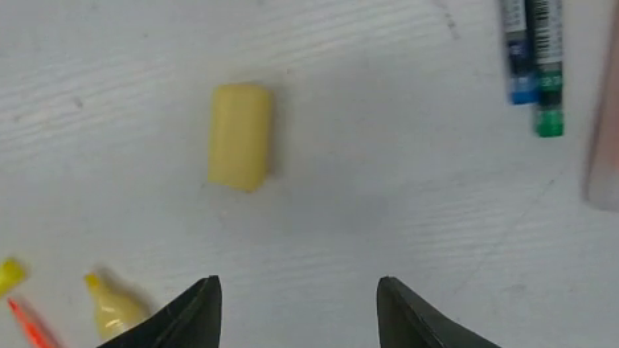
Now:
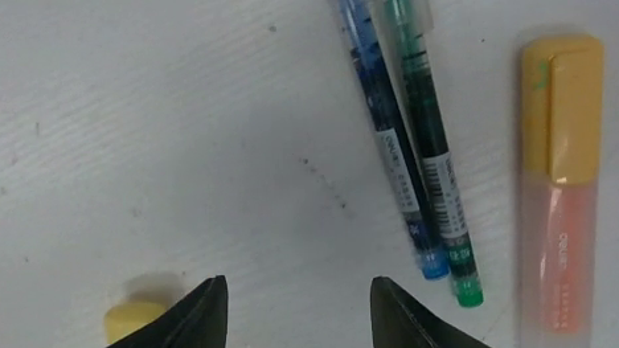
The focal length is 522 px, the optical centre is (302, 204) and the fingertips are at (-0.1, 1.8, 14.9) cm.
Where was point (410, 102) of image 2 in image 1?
out of view
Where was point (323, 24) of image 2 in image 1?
out of view
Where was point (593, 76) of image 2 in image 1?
out of view
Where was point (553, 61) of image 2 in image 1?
out of view
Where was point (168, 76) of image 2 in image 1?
out of view
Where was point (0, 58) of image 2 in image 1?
out of view
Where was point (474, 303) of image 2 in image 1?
[553, 134]
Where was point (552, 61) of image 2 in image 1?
out of view
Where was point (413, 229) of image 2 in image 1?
[514, 50]
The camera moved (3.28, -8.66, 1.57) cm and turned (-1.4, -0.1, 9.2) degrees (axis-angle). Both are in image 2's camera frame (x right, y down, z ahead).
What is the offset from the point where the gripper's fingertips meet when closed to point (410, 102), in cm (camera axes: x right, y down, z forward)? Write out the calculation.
In image 1: out of view, so can't triangulate
Depth ≈ 17.1 cm
Right of the camera = (x - centre x) · depth / focal length = (410 - 302) · 17.1 / 522 = 3.5 cm
Down from the camera = (y - centre y) · depth / focal length = (102 - 204) · 17.1 / 522 = -3.3 cm
From the fingertips = (right, down, depth) - fingertips = (3.5, -3.3, 17.1) - (-0.1, 1.8, 14.9) = (3.6, -5.1, 2.2) cm
Between the fingers? no
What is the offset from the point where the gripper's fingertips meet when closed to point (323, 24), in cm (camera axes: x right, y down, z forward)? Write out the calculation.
In image 1: out of view, so can't triangulate
Depth ≈ 17.1 cm
Right of the camera = (x - centre x) · depth / focal length = (323 - 302) · 17.1 / 522 = 0.7 cm
Down from the camera = (y - centre y) · depth / focal length = (24 - 204) · 17.1 / 522 = -5.9 cm
From the fingertips = (right, down, depth) - fingertips = (0.7, -5.9, 17.1) - (-0.1, 1.8, 14.9) = (0.8, -7.7, 2.2) cm
Between the fingers? no
